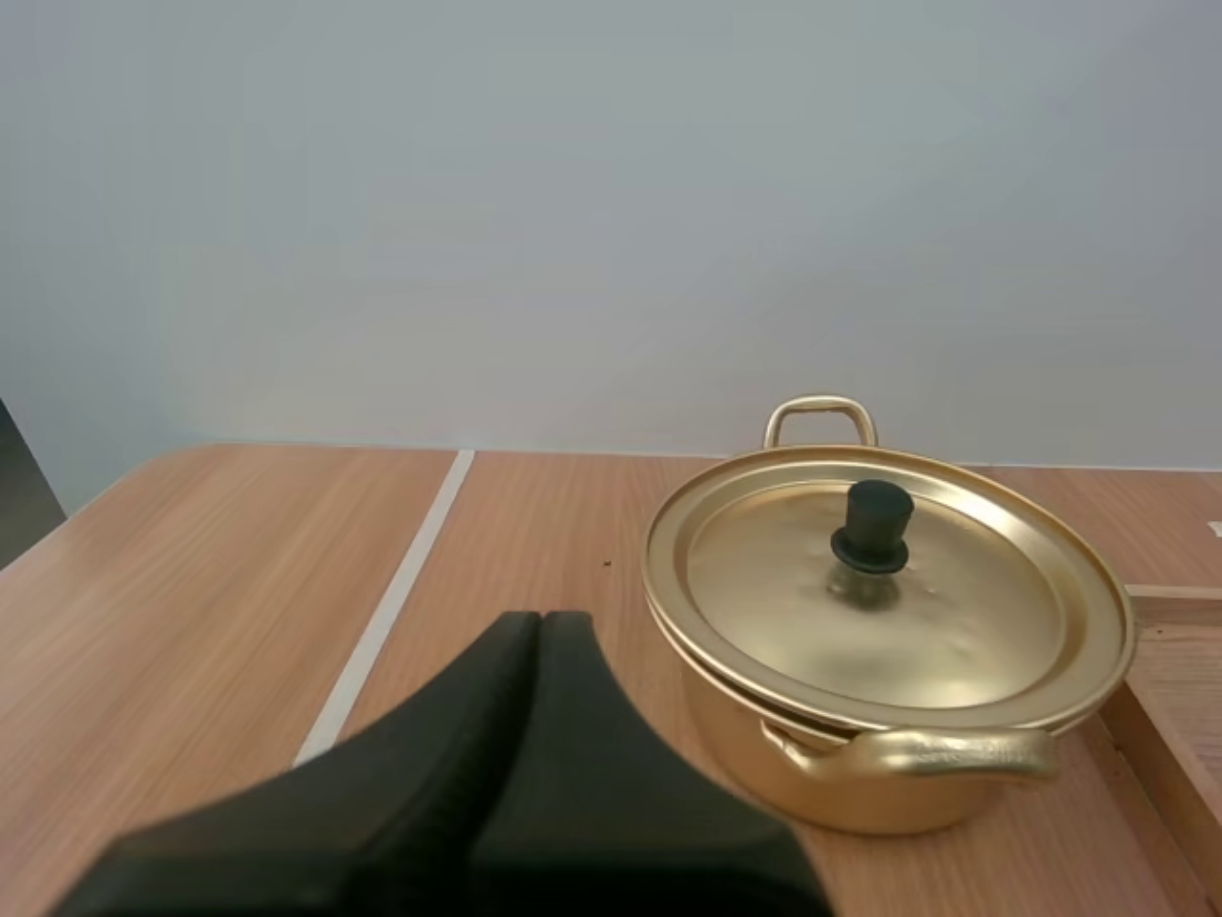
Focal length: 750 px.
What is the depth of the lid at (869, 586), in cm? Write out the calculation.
Real size ~ 16.8 cm
Endpoints: (687, 483), (1088, 710)
Size in pixels = sqrt((1088 - 687)**2 + (710 - 483)**2) = 461 px
Depth = focal length * real size / size in pixels = 750 * 16.8 / 461 = 27.3 cm
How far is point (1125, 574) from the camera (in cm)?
38.3
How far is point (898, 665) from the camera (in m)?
0.230
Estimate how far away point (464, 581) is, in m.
0.385
